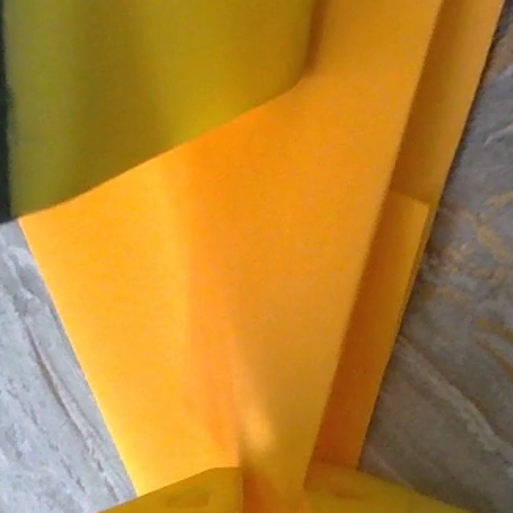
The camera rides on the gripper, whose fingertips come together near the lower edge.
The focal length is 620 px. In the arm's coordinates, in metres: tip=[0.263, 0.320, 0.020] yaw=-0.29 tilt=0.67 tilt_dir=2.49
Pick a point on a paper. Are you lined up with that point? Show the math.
Paper: at (264, 262)
Going straight down, the gripper lands at: (272, 493)
Offset right in the image ≈ 0.001 m
Offset up in the image ≈ 0.037 m
Image right, in the arm's axes = (cos(yaw), sin(yaw)) = (cos(-0.29), sin(-0.29)) = (0.958, -0.286)
Image up, in the arm's axes = (-sin(yaw), cos(yaw)) = (0.286, 0.958)
Move = offset right · image right + offset up · image up = 0.001 · (0.958, -0.286) + 0.037 · (0.286, 0.958) = (0.012, 0.035) m
Goal = tip + move = (0.263, 0.320) + (0.012, 0.035) = (0.275, 0.355) m
Length of the move = √(0.012² + 0.035²) = 0.037 m
Lined up (within 0.02 m)? 0.037 ≥ 0.02, so no
